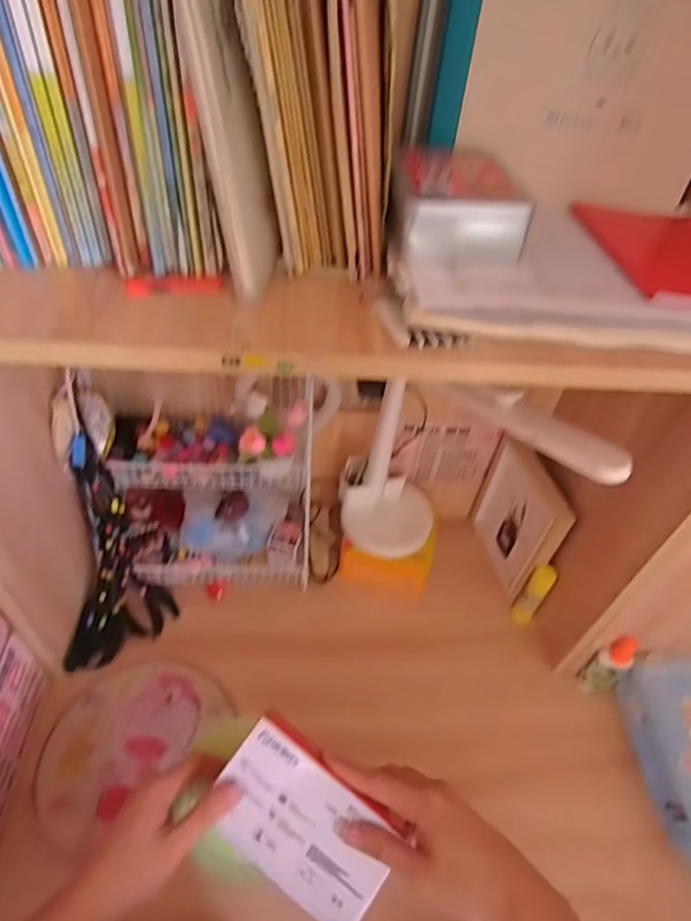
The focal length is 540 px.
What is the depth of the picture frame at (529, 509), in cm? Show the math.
Edge pixels: (502, 438), (512, 601)
Real span ≈ 25.1 cm
Span in pixels = √((512 - 502)² + (601 - 438)²) = 163 px
Depth = focal length × real span / span in pixels = 540 × 25.1 / 163 = 83.2 cm
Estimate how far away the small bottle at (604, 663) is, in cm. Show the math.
Edge pixels: (633, 637), (587, 688)
Real span ≈ 9.3 cm
Span in pixels = √((633 - 587)² + (688 - 637)²) = 69 px
Depth = focal length × real span / span in pixels = 540 × 9.3 / 69 = 72.8 cm
